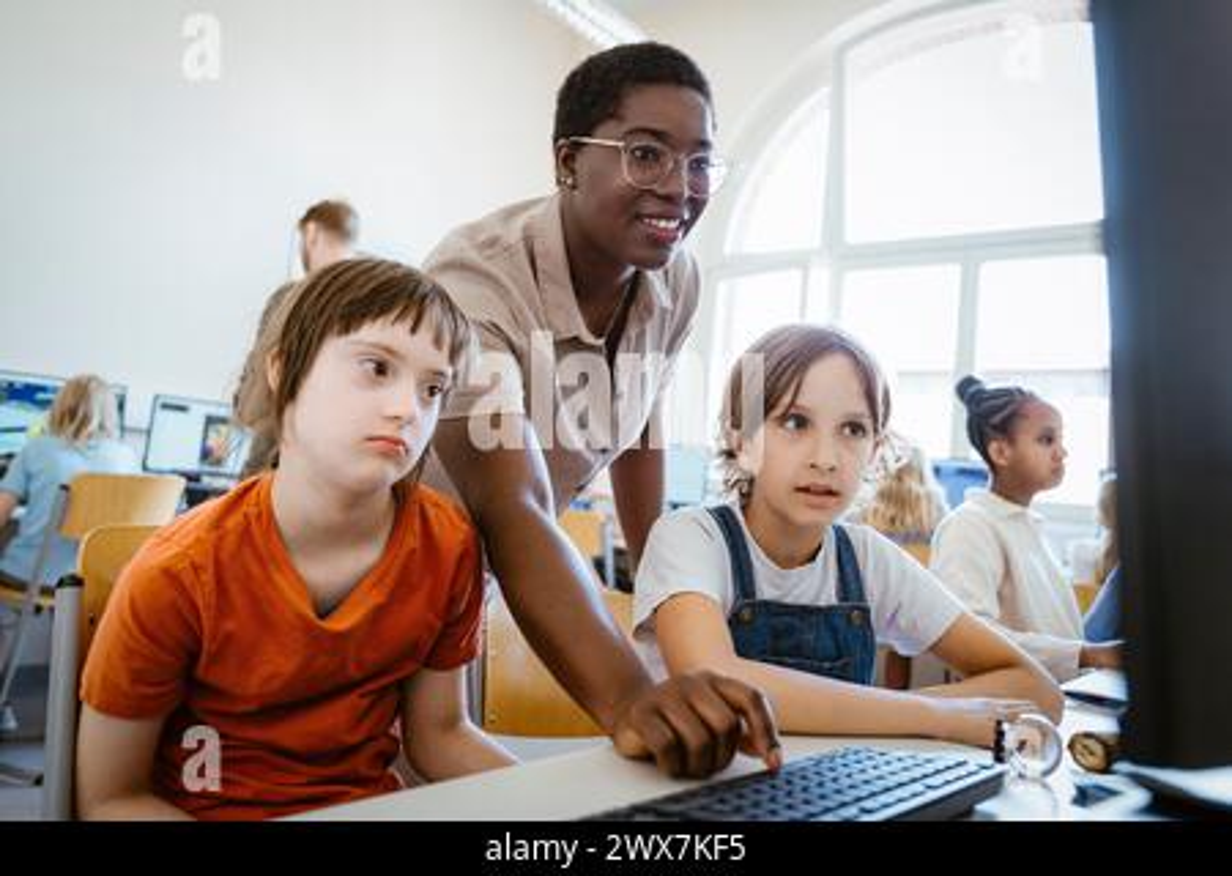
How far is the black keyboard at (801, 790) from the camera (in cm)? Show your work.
Edge pixels: (603, 813), (967, 813)
Actual size ~ 21.3 cm
Size in pixels = 967 - 603 = 364 px
Focal length ~ 990 px
Depth = focal length * actual size / size in pixels = 990 * 21.3 / 364 = 57.9 cm
